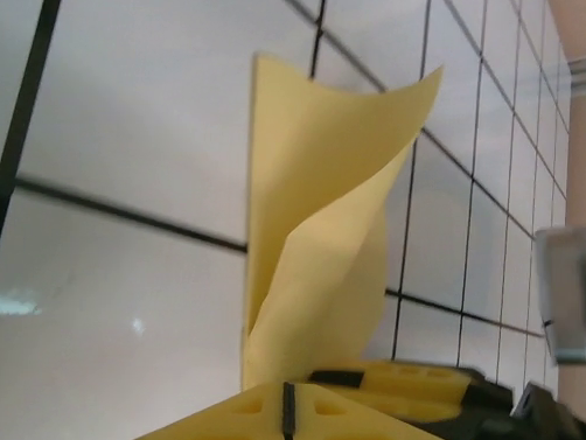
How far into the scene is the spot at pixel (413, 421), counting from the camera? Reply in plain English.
The photo places the spot at pixel (413, 421) at a depth of 5.3 inches.
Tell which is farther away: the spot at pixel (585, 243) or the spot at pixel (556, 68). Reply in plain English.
Checking the spot at pixel (585, 243) against the spot at pixel (556, 68), the farther from the camera turns out to be the spot at pixel (556, 68).
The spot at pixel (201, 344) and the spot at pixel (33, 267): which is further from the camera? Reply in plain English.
Between the spot at pixel (33, 267) and the spot at pixel (201, 344), the one that lies farther from the camera is the spot at pixel (201, 344).
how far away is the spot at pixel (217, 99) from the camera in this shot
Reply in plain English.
In camera coordinates, the spot at pixel (217, 99) has a depth of 5.9 inches.
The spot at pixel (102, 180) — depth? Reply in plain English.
From the viewpoint of this photo, the spot at pixel (102, 180) is 4.7 inches away.
